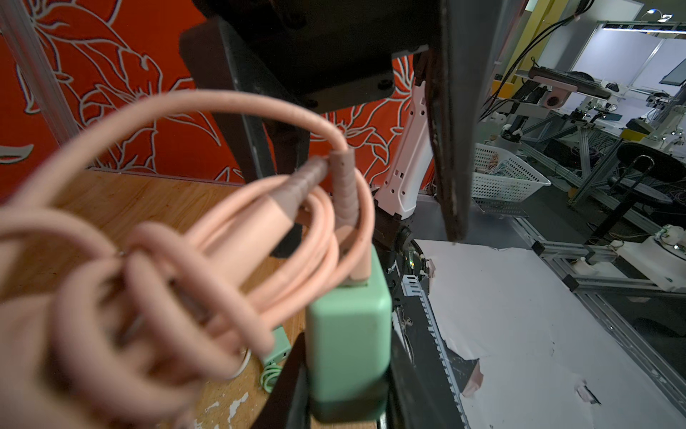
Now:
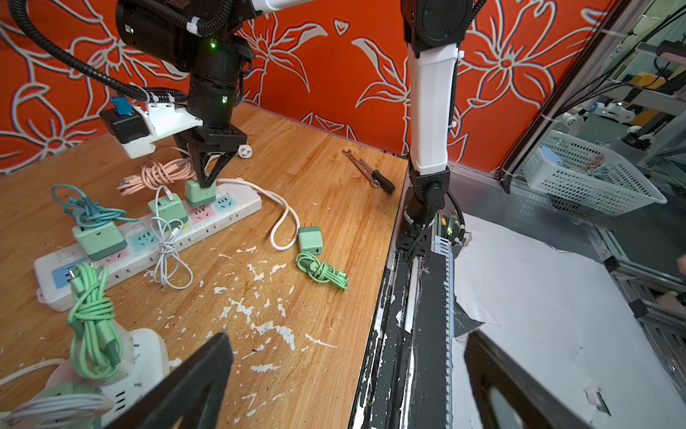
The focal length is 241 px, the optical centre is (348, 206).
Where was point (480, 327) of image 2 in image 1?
[478, 367]
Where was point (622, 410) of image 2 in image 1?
[606, 395]
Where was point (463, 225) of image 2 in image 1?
[422, 254]
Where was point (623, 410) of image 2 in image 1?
[607, 394]
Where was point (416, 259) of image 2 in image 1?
[394, 312]
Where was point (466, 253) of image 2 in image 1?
[435, 284]
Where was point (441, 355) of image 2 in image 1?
[457, 423]
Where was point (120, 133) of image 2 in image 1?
moved
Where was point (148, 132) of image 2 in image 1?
moved
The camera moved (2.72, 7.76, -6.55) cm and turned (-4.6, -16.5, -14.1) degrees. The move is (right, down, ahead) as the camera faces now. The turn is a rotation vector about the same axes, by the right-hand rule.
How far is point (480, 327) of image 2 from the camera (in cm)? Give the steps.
Same point in image 1: (478, 367)
Lens distortion: small, but non-square pixels can throw off triangulation
Depth: about 40.8 cm
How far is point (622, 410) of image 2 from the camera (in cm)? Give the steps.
Same point in image 1: (606, 395)
Lens distortion: small, but non-square pixels can throw off triangulation
Depth: about 35.9 cm
